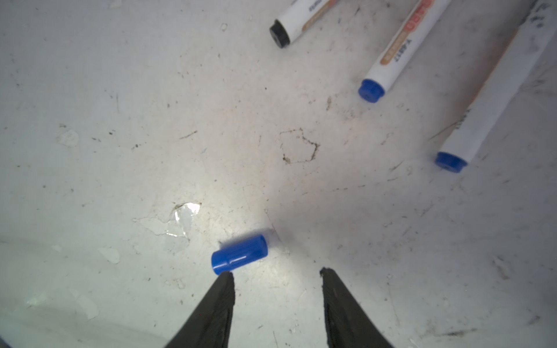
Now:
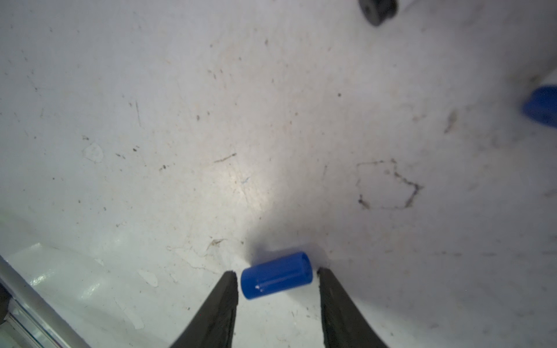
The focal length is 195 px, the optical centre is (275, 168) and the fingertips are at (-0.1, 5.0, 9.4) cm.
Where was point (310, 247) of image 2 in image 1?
[252, 198]
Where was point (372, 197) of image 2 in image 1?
[291, 154]
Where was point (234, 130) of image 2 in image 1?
[196, 113]
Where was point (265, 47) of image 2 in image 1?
[218, 58]
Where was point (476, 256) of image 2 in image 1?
[355, 188]
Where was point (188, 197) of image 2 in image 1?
[155, 169]
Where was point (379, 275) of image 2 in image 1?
[301, 213]
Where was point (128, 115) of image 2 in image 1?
[108, 105]
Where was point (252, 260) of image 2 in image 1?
[209, 218]
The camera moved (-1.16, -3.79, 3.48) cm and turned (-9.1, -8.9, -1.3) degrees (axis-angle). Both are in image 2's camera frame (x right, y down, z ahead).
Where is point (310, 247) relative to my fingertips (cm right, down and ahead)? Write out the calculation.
Same point in image 1: (252, 198)
Lens distortion: small
Corrected for the turn = (252, 198) rotated by (9.1, 8.9, 1.3) degrees = (282, 166)
Shift in y = 166 - 247 = -81 px
Pixels from centre = 166 - 168 = -2 px
Depth = (focal length * move down - pixels from centre * move ahead) / shift = (195 * (-3.79) - (-2) * 3.48) / (-81) = (-739.05 - (-6.96)) / (-81) = -732.09 / (-81) = 9.0 cm
Right of the camera ~ 1.6 cm
Down from the camera ~ 3.4 cm
Offset = (right, down, depth) - fingertips = (1.6, 3.4, 9.0) - (-0.1, 5.0, 9.4) = (1.7, -1.6, -0.4) cm
Between the fingers? maybe
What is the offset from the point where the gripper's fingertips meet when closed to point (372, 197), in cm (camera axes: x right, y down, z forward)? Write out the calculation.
Same point in image 1: (291, 154)
Lens distortion: small
Corrected for the turn = (291, 154) rotated by (9.1, 8.9, 1.3) degrees = (324, 122)
Shift in y = 122 - 197 = -75 px
Pixels from centre = 122 - 168 = -46 px
Depth = (focal length * move down - pixels from centre * move ahead) / shift = (195 * (-3.79) - (-46) * 3.48) / (-75) = (-739.05 - (-160.08)) / (-75) = -578.97 / (-75) = 7.7 cm
Right of the camera = (x - centre x) * depth / focal length = (372 - 275) * 7.7 / 195 = 3.8 cm
Down from the camera = (y - centre y) * depth / focal length = (197 - 168) * 7.7 / 195 = 1.1 cm
Offset = (right, down, depth) - fingertips = (3.8, 1.1, 7.7) - (-0.1, 5.0, 9.4) = (3.9, -3.9, -1.7) cm
Between the fingers? no
